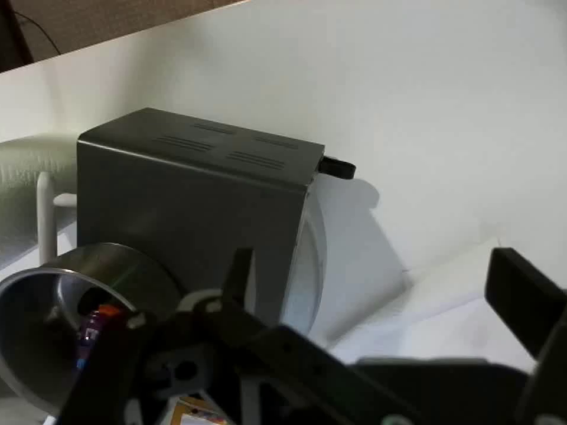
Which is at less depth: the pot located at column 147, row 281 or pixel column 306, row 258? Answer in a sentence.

Of the pot located at column 147, row 281 and pixel column 306, row 258, the one in front from the camera's view is the pot located at column 147, row 281.

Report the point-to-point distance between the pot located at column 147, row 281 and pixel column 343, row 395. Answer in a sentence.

Measured point to point, the pot located at column 147, row 281 and pixel column 343, row 395 are 0.312m apart.

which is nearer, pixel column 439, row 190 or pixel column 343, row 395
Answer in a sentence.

Between pixel column 439, row 190 and pixel column 343, row 395, the one closer to the camera is pixel column 343, row 395.

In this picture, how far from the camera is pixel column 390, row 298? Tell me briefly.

Pixel column 390, row 298 is at a depth of 0.597m.

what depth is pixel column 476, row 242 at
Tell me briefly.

Measured from the camera, pixel column 476, row 242 is 0.546m away.

